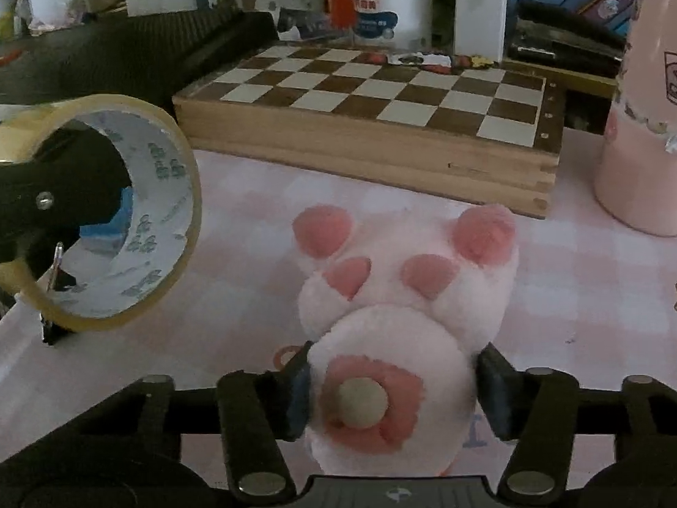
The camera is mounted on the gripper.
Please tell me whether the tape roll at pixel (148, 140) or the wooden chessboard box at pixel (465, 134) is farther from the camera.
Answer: the wooden chessboard box
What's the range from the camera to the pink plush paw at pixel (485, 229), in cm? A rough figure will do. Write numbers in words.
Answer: thirteen centimetres
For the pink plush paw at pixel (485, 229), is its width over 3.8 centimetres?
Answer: no
